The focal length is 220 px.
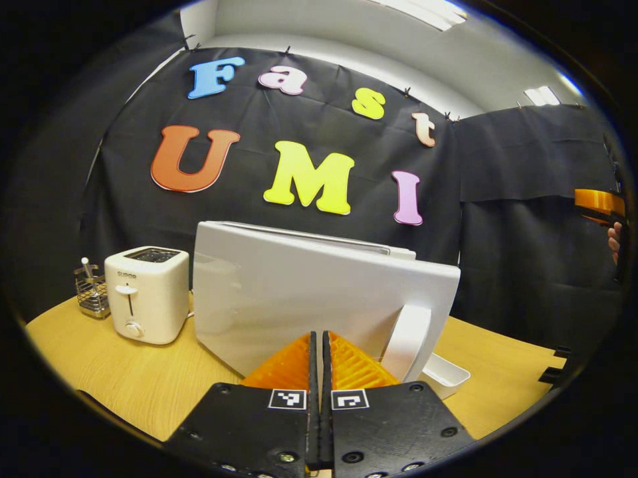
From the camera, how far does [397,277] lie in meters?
0.14

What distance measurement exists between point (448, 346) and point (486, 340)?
0.533 ft

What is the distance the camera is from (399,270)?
143 millimetres

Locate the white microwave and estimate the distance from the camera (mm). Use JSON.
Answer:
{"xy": [313, 292], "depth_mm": 170}

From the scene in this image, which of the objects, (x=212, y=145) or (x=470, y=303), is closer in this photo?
(x=212, y=145)

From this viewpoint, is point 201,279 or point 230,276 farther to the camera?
point 201,279

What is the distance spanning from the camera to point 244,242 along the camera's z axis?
212 mm

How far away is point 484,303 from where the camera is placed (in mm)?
801

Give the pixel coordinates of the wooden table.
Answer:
[120,378]

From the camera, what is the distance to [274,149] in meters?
0.72

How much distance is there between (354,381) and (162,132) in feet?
3.01

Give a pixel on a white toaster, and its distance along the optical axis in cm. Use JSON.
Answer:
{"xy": [147, 303], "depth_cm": 22.4}

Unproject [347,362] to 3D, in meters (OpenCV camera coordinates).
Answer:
(0.016, 0.079, 0.100)

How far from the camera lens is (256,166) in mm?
699

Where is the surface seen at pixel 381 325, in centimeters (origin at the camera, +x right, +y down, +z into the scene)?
(4.7, 7.5, 14.4)

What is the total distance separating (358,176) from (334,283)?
78.1 cm

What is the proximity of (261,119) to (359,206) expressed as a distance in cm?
57.2

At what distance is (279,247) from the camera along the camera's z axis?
0.19 m

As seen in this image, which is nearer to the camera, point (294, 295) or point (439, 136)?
point (294, 295)

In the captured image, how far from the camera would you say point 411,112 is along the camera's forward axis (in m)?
0.93
